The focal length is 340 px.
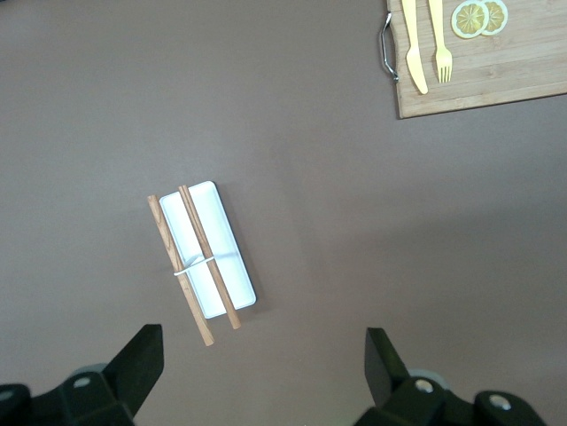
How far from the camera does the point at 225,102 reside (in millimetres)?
603

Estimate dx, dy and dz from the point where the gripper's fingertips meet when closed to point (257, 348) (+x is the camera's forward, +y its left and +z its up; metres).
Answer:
(0.491, 0.045, -0.189)

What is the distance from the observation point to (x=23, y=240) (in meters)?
0.636

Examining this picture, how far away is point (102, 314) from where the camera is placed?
65.1 cm

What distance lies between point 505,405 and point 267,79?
1.934 ft

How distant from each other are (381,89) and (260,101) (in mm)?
212

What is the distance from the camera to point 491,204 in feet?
2.029

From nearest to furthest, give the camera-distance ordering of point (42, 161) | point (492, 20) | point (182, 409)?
point (492, 20) → point (42, 161) → point (182, 409)

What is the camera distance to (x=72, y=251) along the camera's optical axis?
63.8cm

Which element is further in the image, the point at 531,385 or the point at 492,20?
the point at 531,385

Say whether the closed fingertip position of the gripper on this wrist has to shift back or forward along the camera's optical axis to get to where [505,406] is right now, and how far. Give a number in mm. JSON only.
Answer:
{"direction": "back", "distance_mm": 66}

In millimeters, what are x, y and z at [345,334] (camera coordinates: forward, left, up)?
(650, -112, -222)

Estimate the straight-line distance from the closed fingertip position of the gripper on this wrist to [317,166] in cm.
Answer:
48.0

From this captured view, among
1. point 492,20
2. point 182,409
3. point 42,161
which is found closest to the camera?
point 492,20

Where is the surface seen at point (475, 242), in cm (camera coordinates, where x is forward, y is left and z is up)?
(62.7, -34.7, -4.8)

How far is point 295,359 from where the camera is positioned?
2.157 feet

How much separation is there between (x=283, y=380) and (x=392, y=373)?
0.610m

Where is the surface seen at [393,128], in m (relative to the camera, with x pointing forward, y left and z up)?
(0.605, -0.190, 0.156)

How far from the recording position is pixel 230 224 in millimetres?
629

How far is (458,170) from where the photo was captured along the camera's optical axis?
2.009ft

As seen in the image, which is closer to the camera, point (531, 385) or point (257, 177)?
point (257, 177)

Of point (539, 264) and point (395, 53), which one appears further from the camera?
point (539, 264)

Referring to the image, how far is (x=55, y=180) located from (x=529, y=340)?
0.935m

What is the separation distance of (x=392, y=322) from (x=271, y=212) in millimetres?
308

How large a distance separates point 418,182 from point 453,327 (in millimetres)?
283

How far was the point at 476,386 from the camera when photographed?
0.660m

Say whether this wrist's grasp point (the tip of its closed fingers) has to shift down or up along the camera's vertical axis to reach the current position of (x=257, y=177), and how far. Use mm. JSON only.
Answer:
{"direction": "up", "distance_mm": 134}
